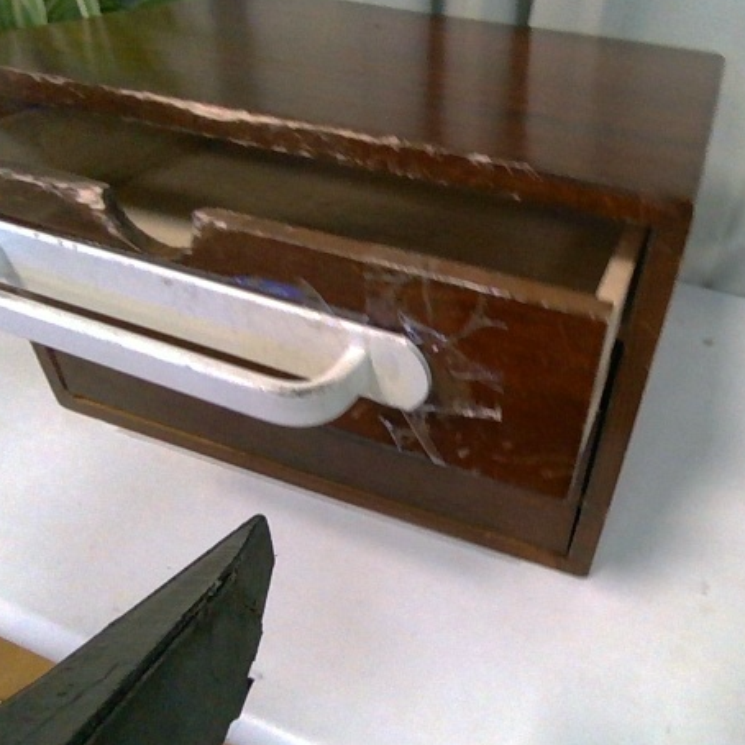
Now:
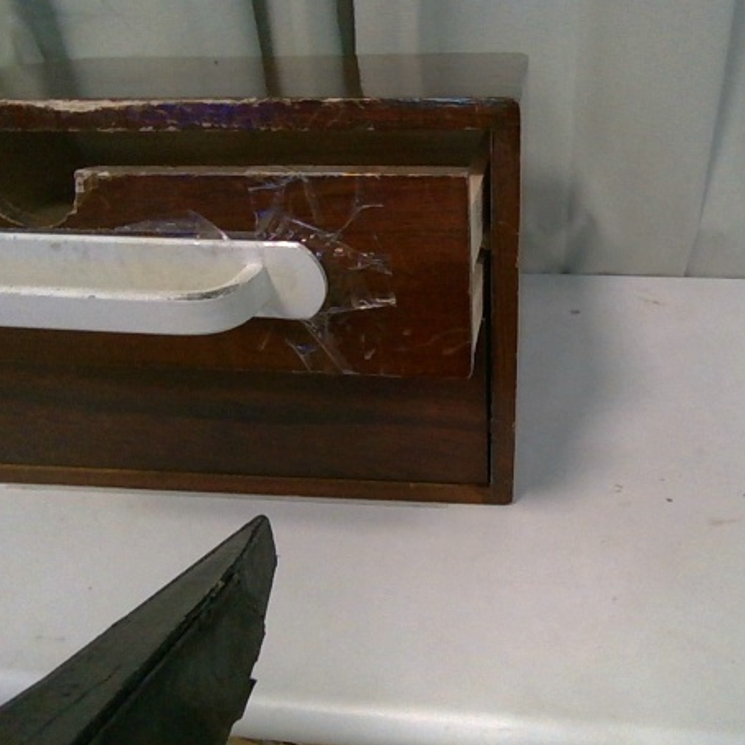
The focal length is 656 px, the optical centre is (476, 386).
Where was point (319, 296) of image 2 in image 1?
[420, 392]
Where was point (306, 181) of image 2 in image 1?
[426, 283]
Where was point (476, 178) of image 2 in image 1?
[624, 280]
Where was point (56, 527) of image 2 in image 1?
[150, 487]
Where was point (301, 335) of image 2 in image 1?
[395, 416]
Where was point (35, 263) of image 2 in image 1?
[146, 293]
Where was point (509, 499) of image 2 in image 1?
[584, 573]
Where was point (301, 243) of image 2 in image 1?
[409, 339]
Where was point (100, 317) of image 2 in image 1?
[193, 385]
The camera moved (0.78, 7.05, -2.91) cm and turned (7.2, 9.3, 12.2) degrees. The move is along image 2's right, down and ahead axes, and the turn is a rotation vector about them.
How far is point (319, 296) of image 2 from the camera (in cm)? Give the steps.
Match in image 1: (420, 392)
Lens distortion: small
Corrected for the turn = (420, 392) rotated by (-7.2, -9.3, -12.2) degrees = (321, 500)
Shift in y = 500 - 296 = 204 px
Pixels from centre = 500 - 386 = 114 px
Depth = (focal length * move down - pixels from centre * move ahead) / shift = (656 * 7.05 - 114 * (-2.91)) / 204 = (4624.8 - (-331.74)) / 204 = 4956.54 / 204 = 24.3 cm
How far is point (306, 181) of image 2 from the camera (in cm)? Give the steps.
Match in image 1: (426, 283)
Lens distortion: small
Corrected for the turn = (426, 283) rotated by (-7.2, -9.3, -12.2) degrees = (306, 389)
Shift in y = 389 - 181 = 208 px
Pixels from centre = 389 - 386 = 3 px
Depth = (focal length * move down - pixels from centre * move ahead) / shift = (656 * 7.05 - 3 * (-2.91)) / 208 = (4624.8 - (-8.73)) / 208 = 4633.53 / 208 = 22.3 cm
